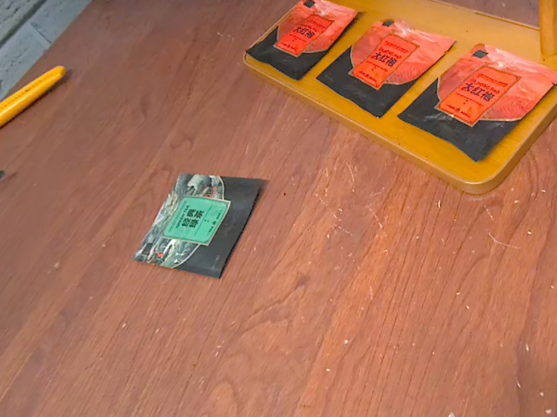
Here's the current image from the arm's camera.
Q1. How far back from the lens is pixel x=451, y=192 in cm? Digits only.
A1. 28.2

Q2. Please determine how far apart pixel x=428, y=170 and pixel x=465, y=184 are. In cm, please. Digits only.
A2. 3.3

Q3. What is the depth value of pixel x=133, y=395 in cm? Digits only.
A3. 31.6

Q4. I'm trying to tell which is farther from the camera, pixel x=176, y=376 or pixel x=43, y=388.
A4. pixel x=43, y=388

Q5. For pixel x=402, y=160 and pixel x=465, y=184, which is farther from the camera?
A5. pixel x=402, y=160

